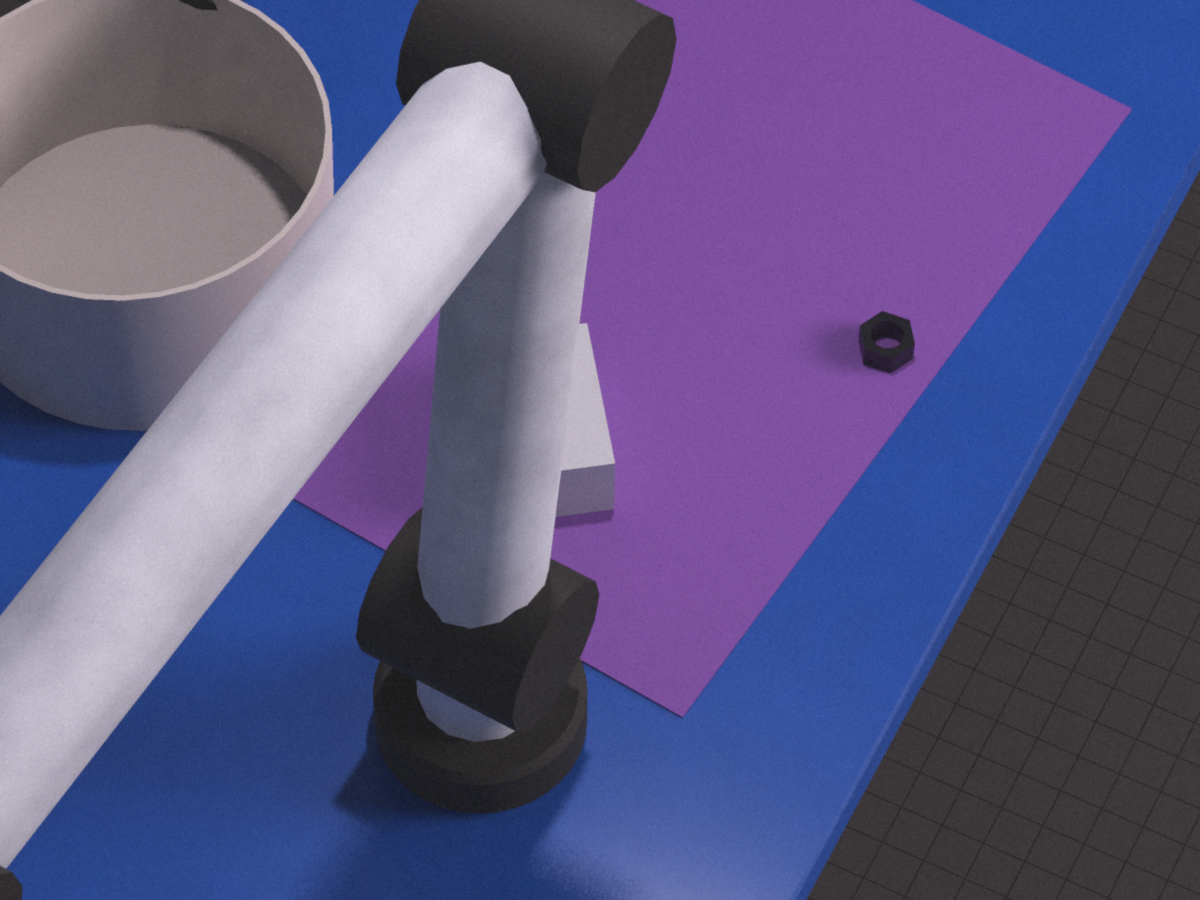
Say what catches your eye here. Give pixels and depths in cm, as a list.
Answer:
- nut [886,329]: 214.9 cm

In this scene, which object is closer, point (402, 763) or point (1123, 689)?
point (402, 763)

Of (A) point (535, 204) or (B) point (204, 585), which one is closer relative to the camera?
(B) point (204, 585)

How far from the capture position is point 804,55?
7.402ft

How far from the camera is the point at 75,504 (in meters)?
2.095

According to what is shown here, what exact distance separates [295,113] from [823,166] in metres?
0.279

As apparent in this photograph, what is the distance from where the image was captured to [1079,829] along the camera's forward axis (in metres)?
3.071

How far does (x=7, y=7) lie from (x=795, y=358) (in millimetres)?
1499

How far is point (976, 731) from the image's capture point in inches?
122.65

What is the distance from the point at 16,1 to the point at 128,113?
1.317 metres

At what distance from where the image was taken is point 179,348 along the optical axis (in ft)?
6.769

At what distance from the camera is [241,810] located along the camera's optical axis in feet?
6.563

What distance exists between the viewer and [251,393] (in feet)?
5.246

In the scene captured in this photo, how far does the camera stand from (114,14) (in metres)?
2.148

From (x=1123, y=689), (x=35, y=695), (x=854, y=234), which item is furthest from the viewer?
(x=1123, y=689)

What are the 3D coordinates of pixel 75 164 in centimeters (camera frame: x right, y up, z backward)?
(-27.3, 14.8, -220.6)

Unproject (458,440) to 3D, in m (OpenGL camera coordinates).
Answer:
(-0.061, 0.004, -1.820)
